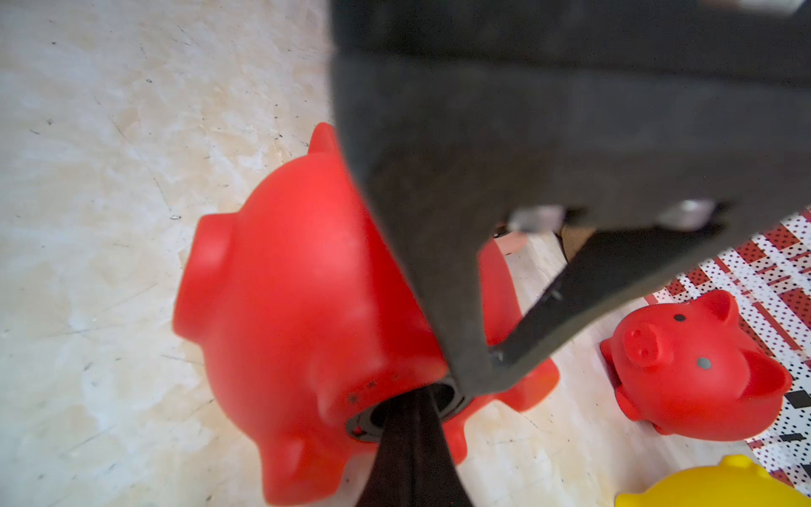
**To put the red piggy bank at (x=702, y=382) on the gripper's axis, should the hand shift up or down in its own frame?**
Down.

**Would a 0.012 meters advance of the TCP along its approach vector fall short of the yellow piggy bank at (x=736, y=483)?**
Yep.

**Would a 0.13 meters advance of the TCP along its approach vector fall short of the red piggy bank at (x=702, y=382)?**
Nope.

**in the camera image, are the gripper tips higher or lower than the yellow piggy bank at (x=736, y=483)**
Higher.

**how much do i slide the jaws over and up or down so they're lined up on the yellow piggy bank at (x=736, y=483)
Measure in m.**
Right: 0.188 meters, down: 0.097 meters.

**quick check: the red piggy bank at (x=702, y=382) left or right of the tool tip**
Right.

